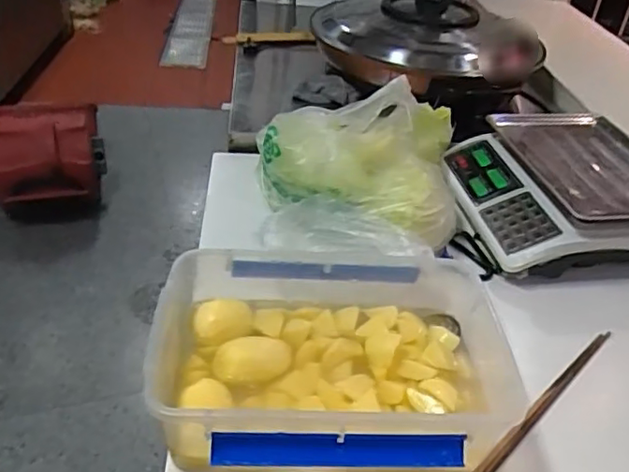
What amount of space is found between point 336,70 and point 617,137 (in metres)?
0.569

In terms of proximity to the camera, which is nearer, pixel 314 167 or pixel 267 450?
pixel 267 450

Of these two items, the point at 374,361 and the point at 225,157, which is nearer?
the point at 374,361

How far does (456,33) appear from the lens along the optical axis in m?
1.244

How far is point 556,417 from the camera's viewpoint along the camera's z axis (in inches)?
27.30

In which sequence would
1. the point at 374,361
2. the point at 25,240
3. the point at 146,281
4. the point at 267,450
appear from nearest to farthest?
1. the point at 267,450
2. the point at 374,361
3. the point at 146,281
4. the point at 25,240

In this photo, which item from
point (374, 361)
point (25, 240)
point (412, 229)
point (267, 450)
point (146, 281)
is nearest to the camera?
point (267, 450)

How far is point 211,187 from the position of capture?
43.05 inches

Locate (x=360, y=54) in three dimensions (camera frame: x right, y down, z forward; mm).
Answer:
(95, -369, 1212)

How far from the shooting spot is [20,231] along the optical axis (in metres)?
2.140

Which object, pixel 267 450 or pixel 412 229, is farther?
pixel 412 229

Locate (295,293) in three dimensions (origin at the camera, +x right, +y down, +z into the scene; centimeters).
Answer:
(-2.5, 7.4, 78.1)

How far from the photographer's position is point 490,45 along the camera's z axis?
50.76 inches

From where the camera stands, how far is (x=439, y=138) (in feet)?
3.238

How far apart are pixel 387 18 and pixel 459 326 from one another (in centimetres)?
81.3

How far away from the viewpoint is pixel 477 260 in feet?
2.959

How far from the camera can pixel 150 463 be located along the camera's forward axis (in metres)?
1.495

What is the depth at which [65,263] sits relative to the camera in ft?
6.609

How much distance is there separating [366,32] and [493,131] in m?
0.386

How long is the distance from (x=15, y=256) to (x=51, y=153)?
38.7 cm

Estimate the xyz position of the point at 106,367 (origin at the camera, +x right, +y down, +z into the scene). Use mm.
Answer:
(-599, 378, 1745)

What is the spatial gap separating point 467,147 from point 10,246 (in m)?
1.672

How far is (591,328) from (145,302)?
1.395m
